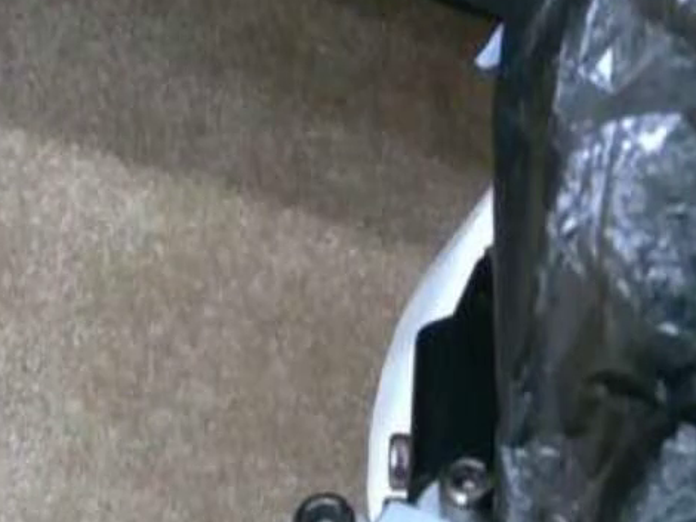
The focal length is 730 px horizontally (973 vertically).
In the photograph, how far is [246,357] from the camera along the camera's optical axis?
0.42 metres

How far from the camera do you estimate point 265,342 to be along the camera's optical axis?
422 mm

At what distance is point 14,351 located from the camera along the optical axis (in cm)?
39.3

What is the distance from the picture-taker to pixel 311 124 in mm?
471

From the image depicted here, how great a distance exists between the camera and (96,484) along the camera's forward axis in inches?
15.03

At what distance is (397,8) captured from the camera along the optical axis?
20.24 inches

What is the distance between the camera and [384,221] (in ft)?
1.52

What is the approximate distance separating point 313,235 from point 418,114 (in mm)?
102

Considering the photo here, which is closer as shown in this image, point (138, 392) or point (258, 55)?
point (138, 392)

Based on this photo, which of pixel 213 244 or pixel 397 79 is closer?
pixel 213 244

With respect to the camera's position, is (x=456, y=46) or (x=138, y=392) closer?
(x=138, y=392)

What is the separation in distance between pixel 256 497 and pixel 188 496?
3.5 centimetres

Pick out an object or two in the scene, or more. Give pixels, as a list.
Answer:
- black liner bag (631, 266)

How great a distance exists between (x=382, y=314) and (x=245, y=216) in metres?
0.09

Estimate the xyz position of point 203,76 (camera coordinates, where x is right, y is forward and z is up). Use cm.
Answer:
(-8.6, 46.4, 8.4)

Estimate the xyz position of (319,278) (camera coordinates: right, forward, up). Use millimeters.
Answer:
(-16, 441, -8)

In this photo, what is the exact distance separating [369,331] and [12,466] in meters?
0.19

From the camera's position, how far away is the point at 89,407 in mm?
392
